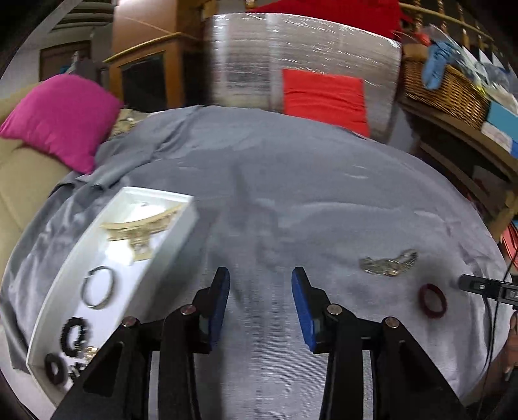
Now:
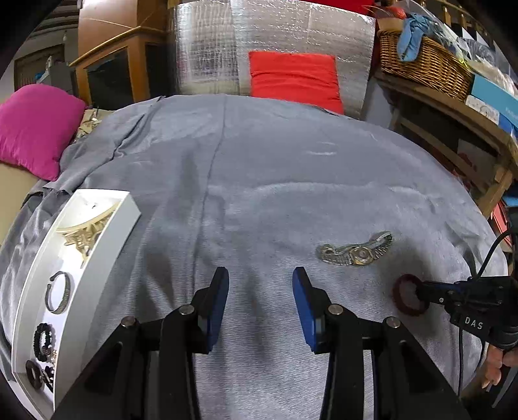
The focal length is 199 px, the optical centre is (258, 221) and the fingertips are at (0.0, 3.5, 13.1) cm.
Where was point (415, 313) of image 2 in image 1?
[435, 317]
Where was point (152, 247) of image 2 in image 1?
[216, 251]
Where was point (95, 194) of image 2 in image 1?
[145, 193]
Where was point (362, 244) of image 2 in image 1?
[394, 259]
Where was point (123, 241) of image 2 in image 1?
[184, 242]
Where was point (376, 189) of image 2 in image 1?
[404, 212]
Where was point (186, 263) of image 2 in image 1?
[251, 268]
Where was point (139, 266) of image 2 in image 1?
[204, 268]
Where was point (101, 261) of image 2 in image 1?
[162, 260]
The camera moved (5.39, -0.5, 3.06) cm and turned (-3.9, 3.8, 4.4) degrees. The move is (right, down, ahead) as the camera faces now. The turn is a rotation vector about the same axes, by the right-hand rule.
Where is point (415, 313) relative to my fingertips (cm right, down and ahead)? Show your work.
In image 1: (435, 317)
Lens distortion: too large to triangulate
Depth by eye ≈ 14.6 cm
Right of the camera ≈ 16.8 cm
Down from the camera ≈ 9.8 cm
Offset = (right, down, depth) − fingertips = (16.8, 9.8, 14.6) − (0.0, 3.5, 13.1) = (16.8, 6.3, 1.5) cm
If I closed now, would that point be between the fingertips? no
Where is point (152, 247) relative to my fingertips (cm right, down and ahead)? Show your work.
In image 1: (216, 251)
Lens distortion: too large to triangulate
Depth by eye ≈ 18.9 cm
Right of the camera ≈ -11.4 cm
Down from the camera ≈ 2.8 cm
Offset = (right, down, depth) − fingertips = (-11.4, 2.8, 18.9) − (0.0, 3.5, 13.1) = (-11.4, -0.7, 5.8) cm
If I closed now, would that point be between the fingertips? no
